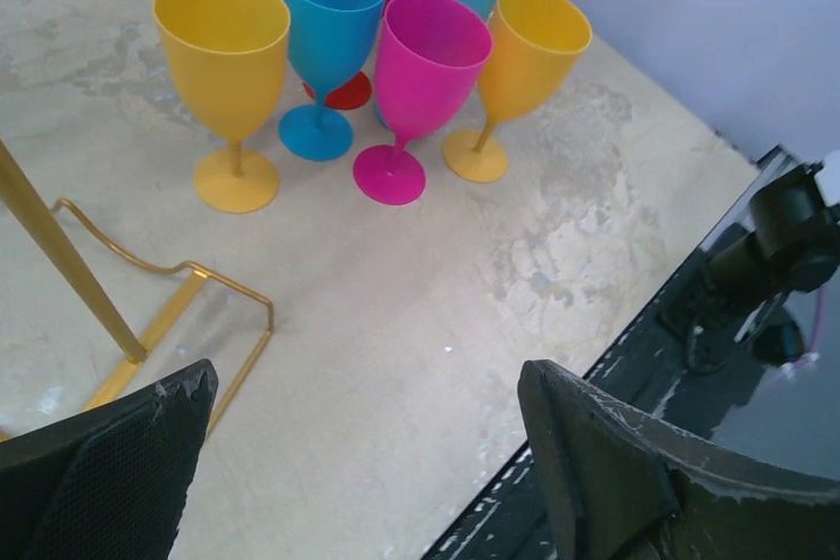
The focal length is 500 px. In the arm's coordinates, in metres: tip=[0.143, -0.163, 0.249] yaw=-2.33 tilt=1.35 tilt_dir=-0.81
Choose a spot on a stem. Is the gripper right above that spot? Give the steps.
Stem: at (490, 125)
Where the gripper would land: (312, 485)
Gap right in the image ≈ 0.137 m
Gap up in the image ≈ 0.330 m
Image right, in the arm's axes = (cos(yaw), sin(yaw)) = (cos(-2.33), sin(-2.33)) = (-0.688, -0.725)
Image up, in the arm's axes = (-sin(yaw), cos(yaw)) = (0.725, -0.688)
Move = gap right × image right + gap up × image up = 0.137 × (-0.688, -0.725) + 0.330 × (0.725, -0.688) = (0.145, -0.326) m
New position = tip + move = (0.143, -0.163) + (0.145, -0.326) = (0.288, -0.489) m
Length of the move = √(0.145² + (-0.326)²) = 0.357 m
Lined up (within 0.02 m)? 0.357 ≥ 0.02, so no
